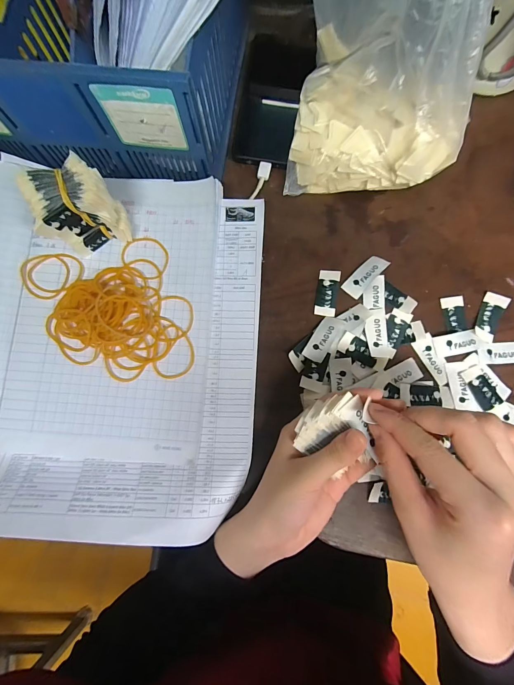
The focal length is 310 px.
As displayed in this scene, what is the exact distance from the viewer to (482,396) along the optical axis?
278mm

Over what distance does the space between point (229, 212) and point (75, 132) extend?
140mm

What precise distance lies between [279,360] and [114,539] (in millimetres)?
194

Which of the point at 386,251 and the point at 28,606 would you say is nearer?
the point at 386,251

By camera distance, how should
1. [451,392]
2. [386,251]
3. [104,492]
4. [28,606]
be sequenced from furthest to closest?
[28,606], [386,251], [451,392], [104,492]

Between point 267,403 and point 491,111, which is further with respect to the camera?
point 491,111

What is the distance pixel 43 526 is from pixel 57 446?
2.35 inches

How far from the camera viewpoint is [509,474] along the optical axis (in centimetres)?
17.3

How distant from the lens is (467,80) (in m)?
0.245

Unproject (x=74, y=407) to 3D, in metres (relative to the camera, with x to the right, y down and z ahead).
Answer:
(-0.156, 0.055, 0.264)

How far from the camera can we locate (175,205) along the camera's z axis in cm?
28.9

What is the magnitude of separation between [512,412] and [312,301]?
0.204 m

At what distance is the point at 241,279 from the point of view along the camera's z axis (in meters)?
0.288

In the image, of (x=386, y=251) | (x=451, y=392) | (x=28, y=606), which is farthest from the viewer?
(x=28, y=606)

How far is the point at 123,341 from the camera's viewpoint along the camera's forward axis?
0.272 metres

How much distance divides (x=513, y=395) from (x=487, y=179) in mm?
220

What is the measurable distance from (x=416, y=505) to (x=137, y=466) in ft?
0.683

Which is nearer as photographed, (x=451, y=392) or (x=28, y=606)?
(x=451, y=392)

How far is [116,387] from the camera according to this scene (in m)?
0.269

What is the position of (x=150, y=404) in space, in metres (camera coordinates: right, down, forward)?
(-0.092, 0.054, 0.268)

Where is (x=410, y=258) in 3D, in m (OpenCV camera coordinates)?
(0.153, -0.084, 0.310)

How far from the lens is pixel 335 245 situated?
0.315 metres

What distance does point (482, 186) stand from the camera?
0.320 m
